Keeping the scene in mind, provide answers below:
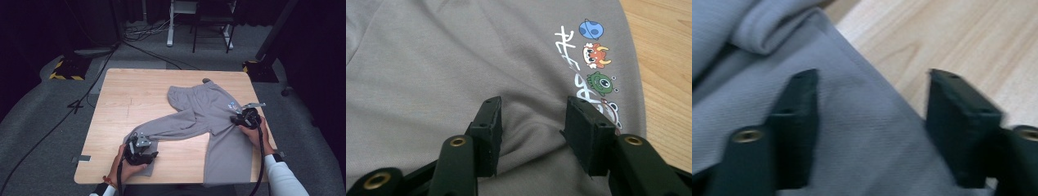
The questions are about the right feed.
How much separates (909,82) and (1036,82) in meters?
0.067

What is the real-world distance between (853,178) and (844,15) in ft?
0.255

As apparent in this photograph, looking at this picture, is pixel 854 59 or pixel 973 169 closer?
pixel 973 169

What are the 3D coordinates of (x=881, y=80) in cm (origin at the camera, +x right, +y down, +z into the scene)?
(0.7, -0.8, 11.3)

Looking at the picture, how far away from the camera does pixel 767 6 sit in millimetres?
111

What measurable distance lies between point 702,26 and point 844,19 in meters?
0.062

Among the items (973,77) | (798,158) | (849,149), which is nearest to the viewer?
(798,158)

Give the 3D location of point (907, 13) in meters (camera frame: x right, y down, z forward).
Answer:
(0.022, -0.044, 0.139)

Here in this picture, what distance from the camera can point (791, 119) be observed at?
2.93 inches

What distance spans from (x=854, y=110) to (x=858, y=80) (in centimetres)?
1.4

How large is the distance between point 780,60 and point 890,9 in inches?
2.50

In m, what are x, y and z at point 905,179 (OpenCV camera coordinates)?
(0.015, 0.031, 0.100)

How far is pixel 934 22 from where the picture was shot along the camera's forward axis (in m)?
0.139

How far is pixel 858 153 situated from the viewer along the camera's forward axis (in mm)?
101

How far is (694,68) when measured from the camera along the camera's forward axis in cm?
10.1

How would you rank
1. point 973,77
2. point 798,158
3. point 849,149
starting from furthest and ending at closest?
point 973,77, point 849,149, point 798,158

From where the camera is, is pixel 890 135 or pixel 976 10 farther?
pixel 976 10

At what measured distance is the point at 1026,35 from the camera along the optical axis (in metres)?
0.142

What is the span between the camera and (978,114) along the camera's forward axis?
0.073 metres

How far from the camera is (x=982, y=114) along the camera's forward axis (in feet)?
0.240

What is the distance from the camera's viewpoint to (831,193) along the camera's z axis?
0.317 ft

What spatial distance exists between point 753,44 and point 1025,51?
131 millimetres

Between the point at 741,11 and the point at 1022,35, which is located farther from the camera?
the point at 1022,35
